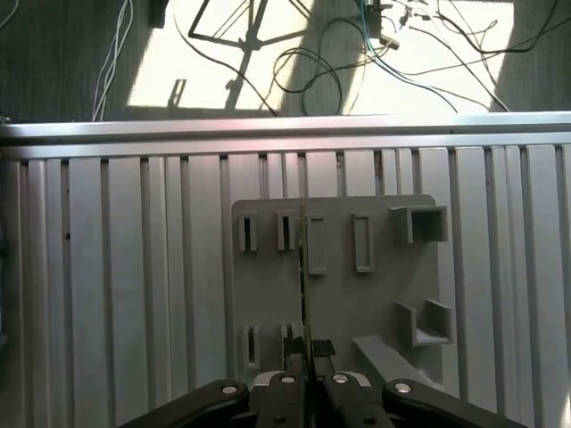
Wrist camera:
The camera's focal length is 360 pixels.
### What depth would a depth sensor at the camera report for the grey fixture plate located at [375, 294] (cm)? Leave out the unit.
35.5

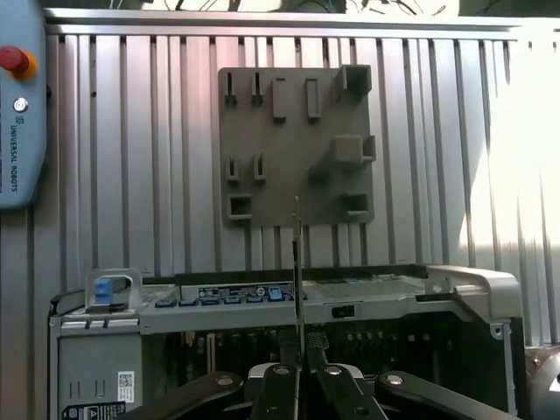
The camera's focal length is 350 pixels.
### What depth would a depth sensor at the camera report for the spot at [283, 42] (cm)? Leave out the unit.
48.7

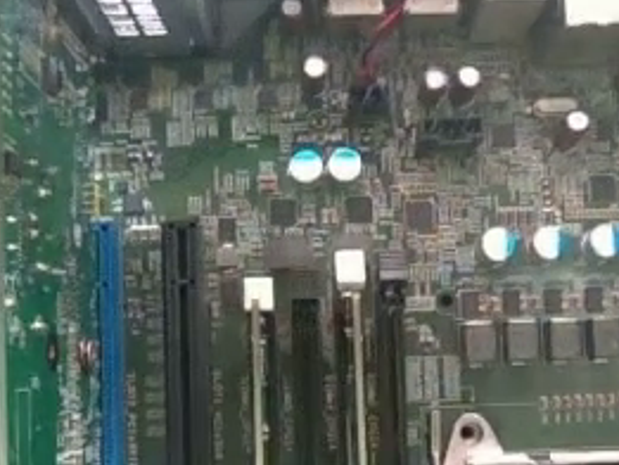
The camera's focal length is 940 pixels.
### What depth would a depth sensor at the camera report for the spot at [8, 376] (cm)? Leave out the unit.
16.0

